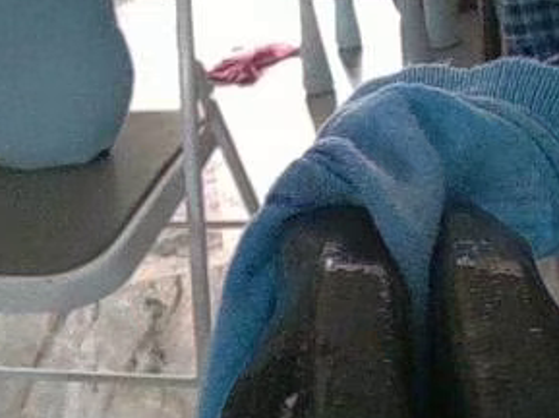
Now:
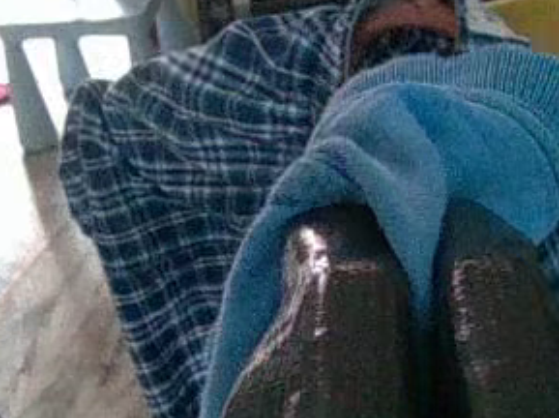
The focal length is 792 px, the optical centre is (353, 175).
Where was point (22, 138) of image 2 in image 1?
[306, 82]
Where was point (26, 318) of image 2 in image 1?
hidden
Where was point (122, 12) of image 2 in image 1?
out of view
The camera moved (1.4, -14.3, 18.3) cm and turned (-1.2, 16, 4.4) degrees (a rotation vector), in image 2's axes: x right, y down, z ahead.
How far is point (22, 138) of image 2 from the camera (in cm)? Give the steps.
Match in image 1: (306, 82)
Lens distortion: small
Without the rotation = (306, 82) rotated by (1.2, -16, -4.4) degrees = (66, 72)
Disparity in y = 72 − 138 = -66 px
Pixels from centre = 72 − 175 = -103 px
Depth = (focal length × move down − pixels from centre × move ahead) / disparity = (792 × (-14.3) − (-103) × 18.3) / (-66) = (-11325.6 − (-1884.9)) / (-66) = -9440.7 / (-66) = 143.0 cm
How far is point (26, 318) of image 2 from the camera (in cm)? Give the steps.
Match in image 1: hidden, so can't triangulate
Depth by eye ≈ 112.7 cm
